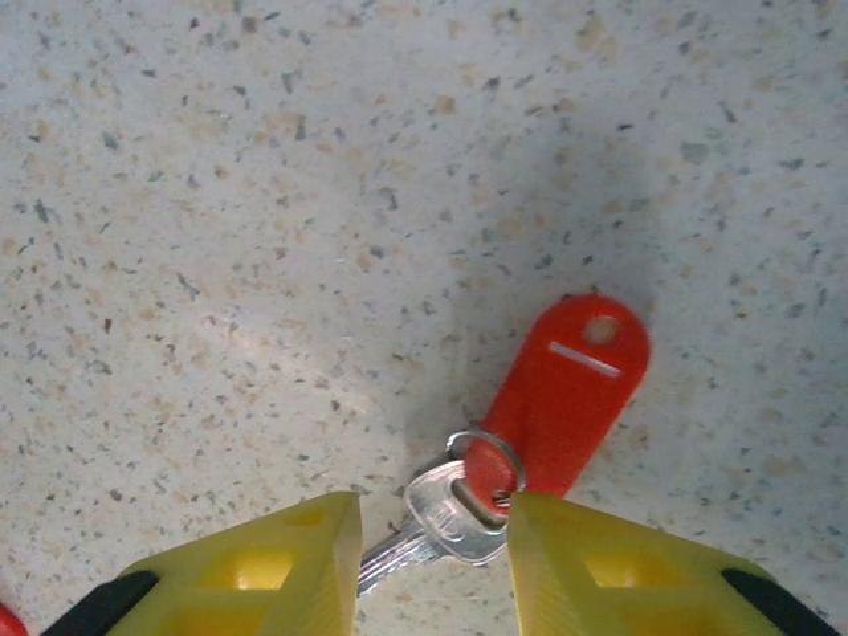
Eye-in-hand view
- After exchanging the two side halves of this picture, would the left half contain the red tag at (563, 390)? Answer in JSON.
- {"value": "yes"}
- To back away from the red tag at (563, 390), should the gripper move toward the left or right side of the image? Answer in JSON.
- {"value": "left"}
